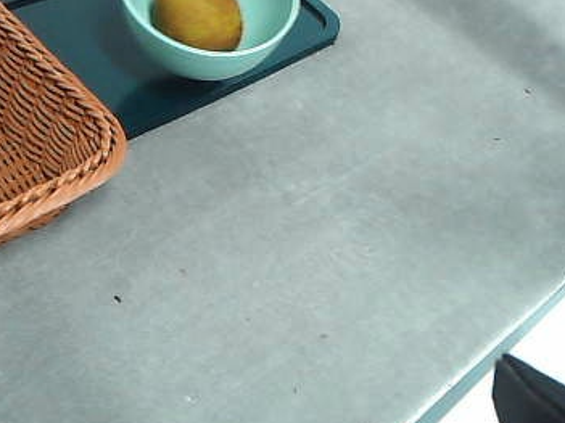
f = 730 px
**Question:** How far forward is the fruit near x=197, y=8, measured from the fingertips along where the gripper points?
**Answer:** 42.0 centimeters.

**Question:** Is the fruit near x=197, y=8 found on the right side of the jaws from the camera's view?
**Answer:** Nope.

